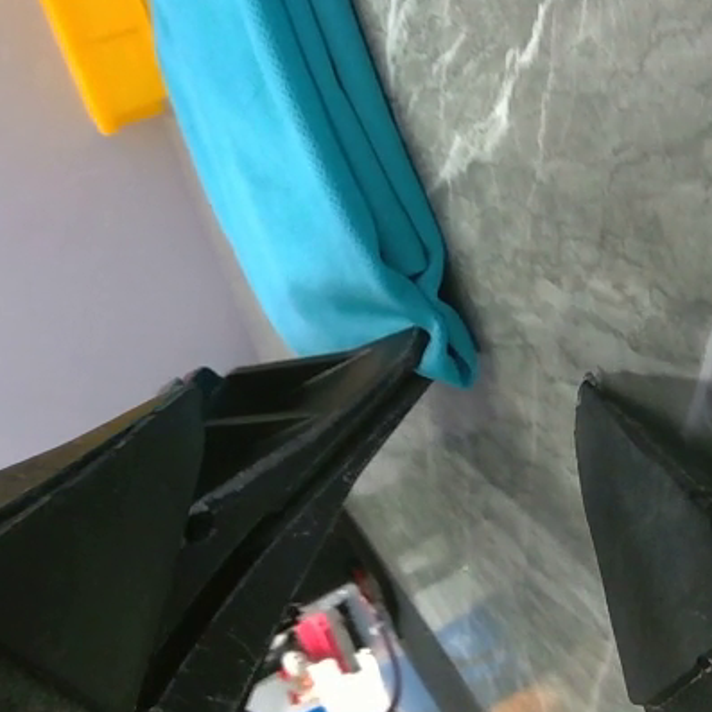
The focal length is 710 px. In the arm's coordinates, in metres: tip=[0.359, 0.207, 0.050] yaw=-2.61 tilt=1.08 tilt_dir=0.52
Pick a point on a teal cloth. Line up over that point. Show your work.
Teal cloth: pixel (309, 176)
Going straight down, the gripper lands at: (538, 335)
Error right in the picture ≈ -0.070 m
Error up in the picture ≈ 0.007 m
Picture right, in the arm's axes = (cos(yaw), sin(yaw)) = (cos(-2.61), sin(-2.61)) = (-0.862, -0.507)
Picture up, in the arm's axes = (-sin(yaw), cos(yaw)) = (0.507, -0.862)
Move = error right * picture right + error up * picture up = -0.070 * (-0.862, -0.507) + 0.007 * (0.507, -0.862) = (0.064, 0.029) m
Target = tip + move = (0.359, 0.207) + (0.064, 0.029) = (0.423, 0.236) m
Distance to move = sqrt(0.064^2 + 0.029^2) = 0.070 m
Lined up already (within 0.02 m)? 0.070 >= 0.02, so no
